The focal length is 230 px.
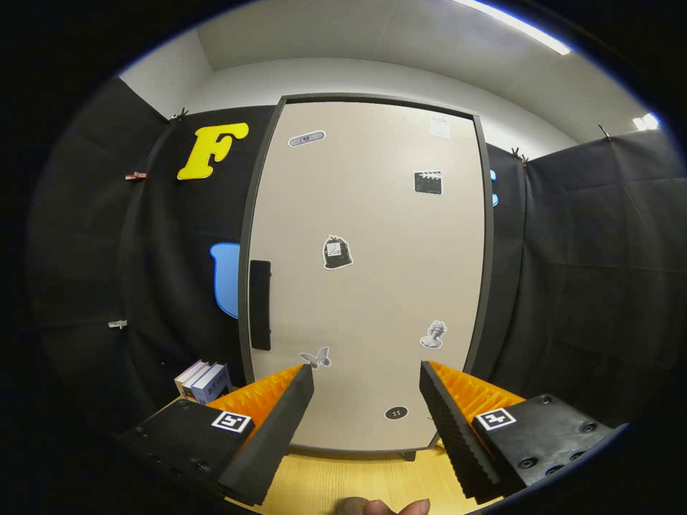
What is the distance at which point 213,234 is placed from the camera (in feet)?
2.462

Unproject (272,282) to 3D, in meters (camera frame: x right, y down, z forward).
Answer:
(-0.107, 0.042, 0.338)

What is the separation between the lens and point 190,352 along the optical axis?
683mm

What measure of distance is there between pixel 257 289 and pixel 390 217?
23.4 centimetres

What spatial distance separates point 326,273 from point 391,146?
254 mm

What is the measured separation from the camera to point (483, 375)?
0.869 m

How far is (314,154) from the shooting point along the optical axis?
34.2 centimetres

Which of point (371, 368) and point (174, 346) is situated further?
point (174, 346)

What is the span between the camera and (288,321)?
1.101 feet

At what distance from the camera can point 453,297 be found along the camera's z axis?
0.333 m

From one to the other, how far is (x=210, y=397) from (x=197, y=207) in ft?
2.369

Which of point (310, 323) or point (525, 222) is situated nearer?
point (310, 323)

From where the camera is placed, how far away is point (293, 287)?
0.336 meters

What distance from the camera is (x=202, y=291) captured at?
0.724 m

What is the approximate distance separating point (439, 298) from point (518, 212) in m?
0.921

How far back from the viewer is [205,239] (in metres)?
0.743

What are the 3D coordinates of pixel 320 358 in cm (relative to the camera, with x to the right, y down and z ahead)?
(-3.9, 17.9, 33.2)

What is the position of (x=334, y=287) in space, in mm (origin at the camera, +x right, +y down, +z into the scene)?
(-13, 50, 335)

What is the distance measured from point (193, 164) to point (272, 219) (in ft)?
2.522

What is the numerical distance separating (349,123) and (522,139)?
1253 mm

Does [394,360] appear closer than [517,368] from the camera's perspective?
Yes
